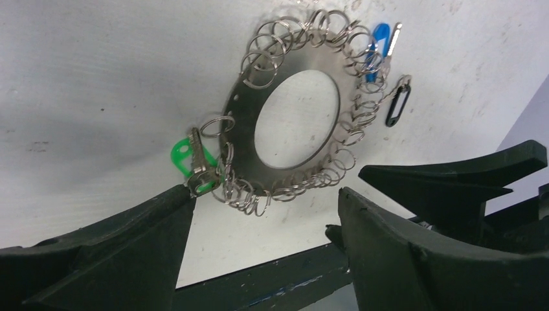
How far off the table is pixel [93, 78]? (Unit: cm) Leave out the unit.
0.0
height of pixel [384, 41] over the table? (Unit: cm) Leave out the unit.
0.0
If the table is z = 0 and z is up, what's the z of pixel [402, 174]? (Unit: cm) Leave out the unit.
6.8
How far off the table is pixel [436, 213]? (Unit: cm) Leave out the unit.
9.8
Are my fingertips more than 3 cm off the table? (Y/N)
Y
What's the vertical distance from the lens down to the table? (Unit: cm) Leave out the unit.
15.5
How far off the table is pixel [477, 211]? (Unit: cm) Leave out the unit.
12.0
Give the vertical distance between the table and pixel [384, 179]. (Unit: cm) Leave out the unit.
5.7
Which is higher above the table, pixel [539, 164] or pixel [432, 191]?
pixel [539, 164]
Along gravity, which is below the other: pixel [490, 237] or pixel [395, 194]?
pixel [395, 194]
